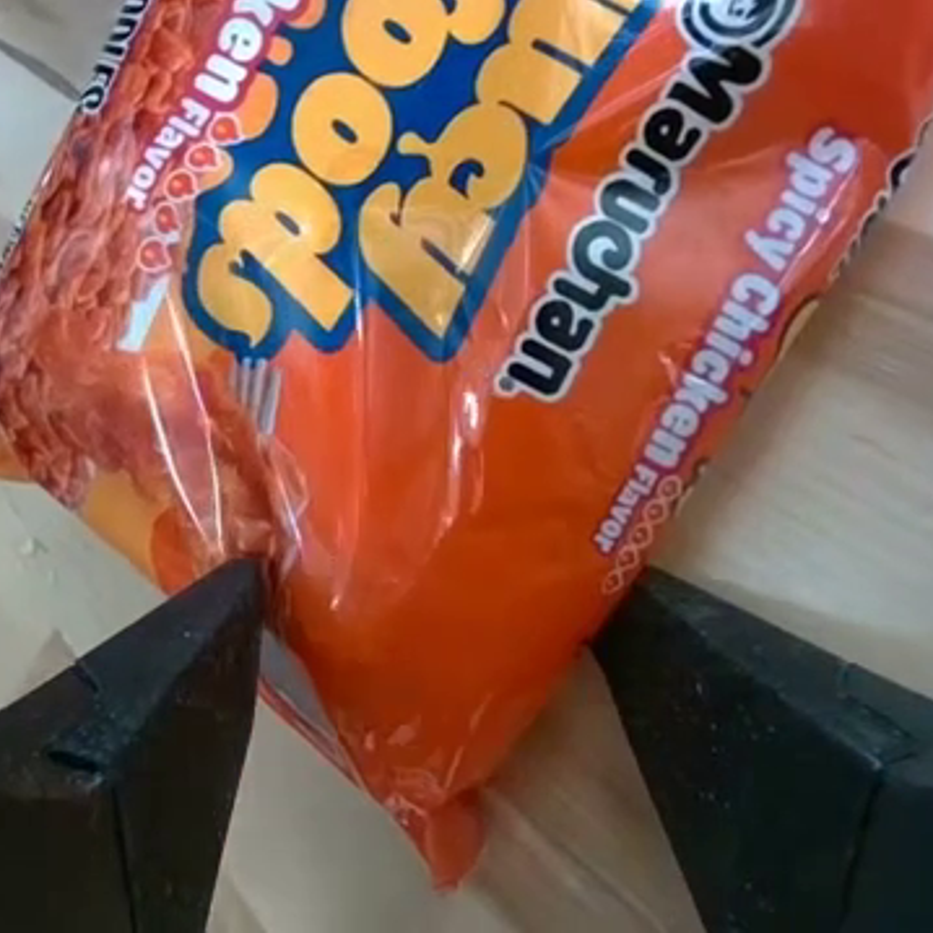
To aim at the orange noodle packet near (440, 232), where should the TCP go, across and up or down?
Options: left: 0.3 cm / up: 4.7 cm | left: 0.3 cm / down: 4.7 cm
left: 0.3 cm / up: 4.7 cm
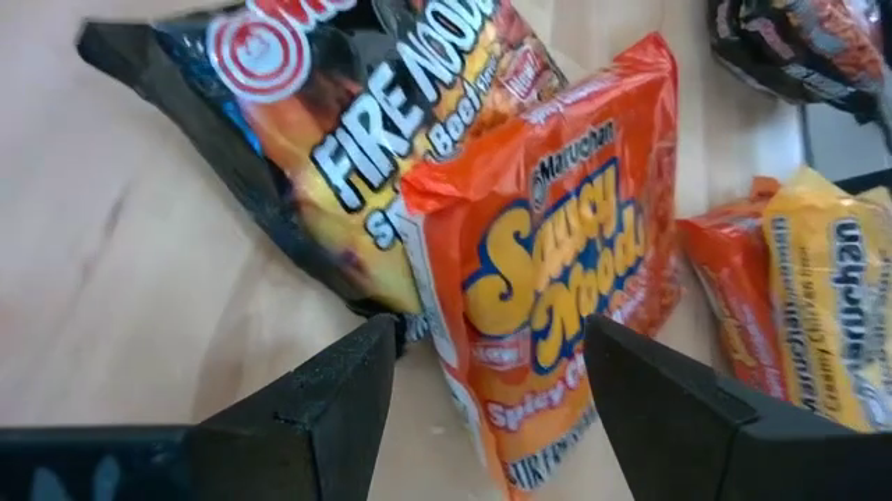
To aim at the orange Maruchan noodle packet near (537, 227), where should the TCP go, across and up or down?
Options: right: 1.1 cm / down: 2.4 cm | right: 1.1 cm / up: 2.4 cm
right: 1.1 cm / up: 2.4 cm
